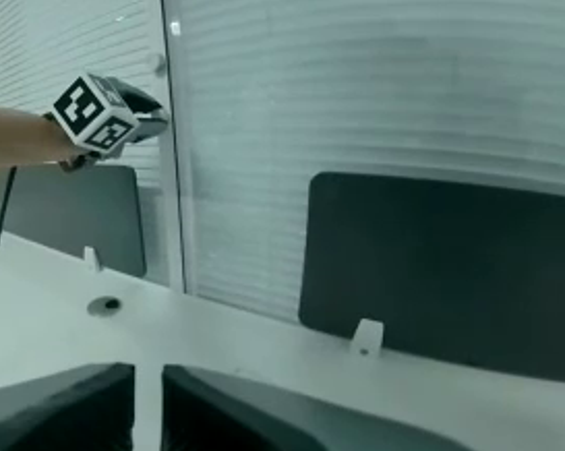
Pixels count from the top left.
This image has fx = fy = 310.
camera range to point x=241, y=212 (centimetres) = 50.7
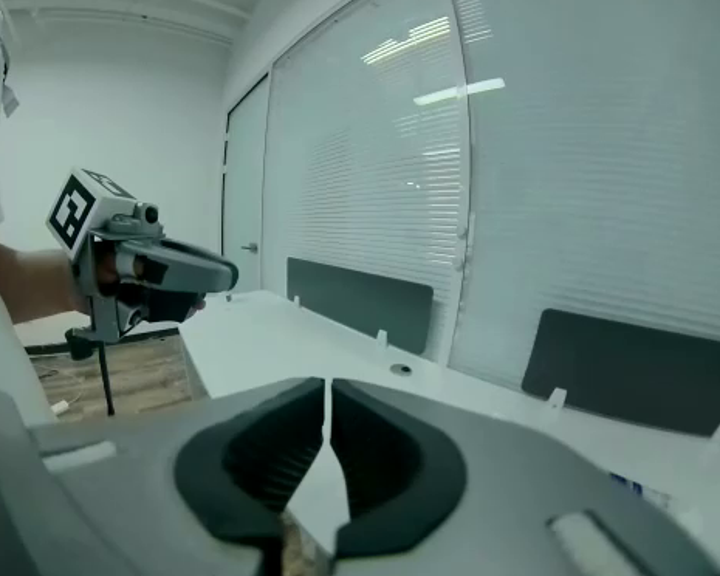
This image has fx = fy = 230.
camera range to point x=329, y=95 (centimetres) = 88.5
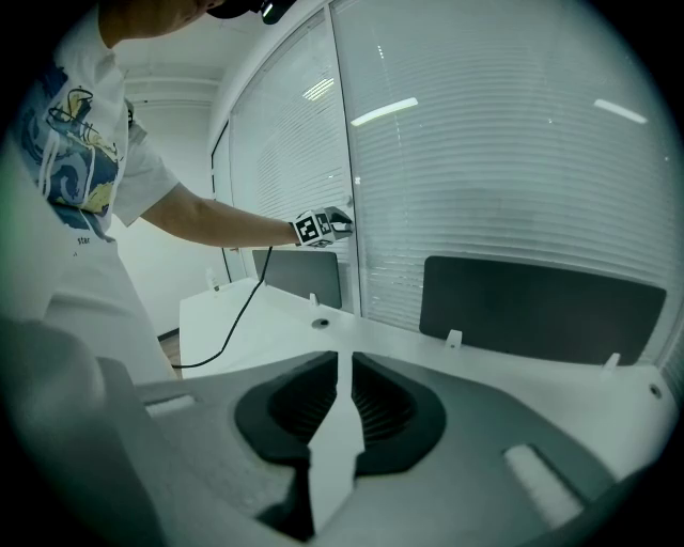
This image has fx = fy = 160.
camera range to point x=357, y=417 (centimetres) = 24.3
